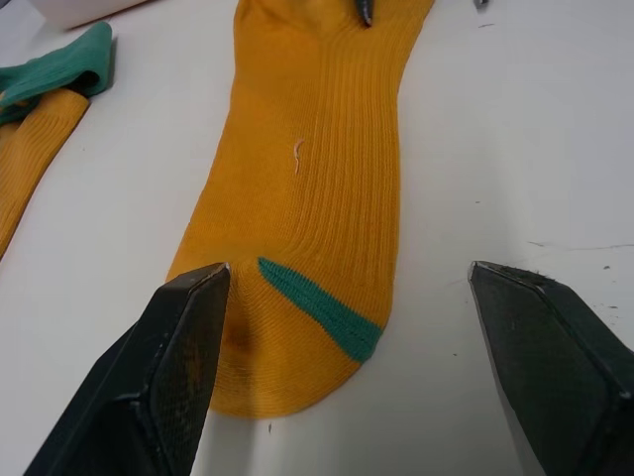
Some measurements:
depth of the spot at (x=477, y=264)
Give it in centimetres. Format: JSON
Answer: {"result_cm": 9.6}
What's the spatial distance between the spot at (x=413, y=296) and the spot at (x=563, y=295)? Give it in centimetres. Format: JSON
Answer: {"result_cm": 3.4}
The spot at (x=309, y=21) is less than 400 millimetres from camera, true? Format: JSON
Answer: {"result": true}
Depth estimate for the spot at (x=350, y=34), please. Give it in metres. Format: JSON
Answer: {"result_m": 0.168}
